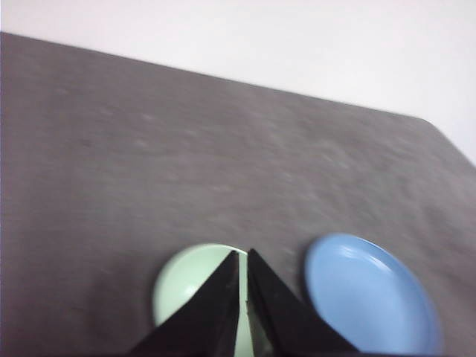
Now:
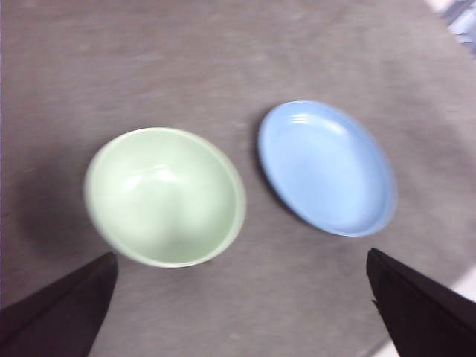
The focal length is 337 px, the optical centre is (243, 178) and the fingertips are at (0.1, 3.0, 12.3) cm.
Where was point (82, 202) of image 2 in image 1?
[145, 306]
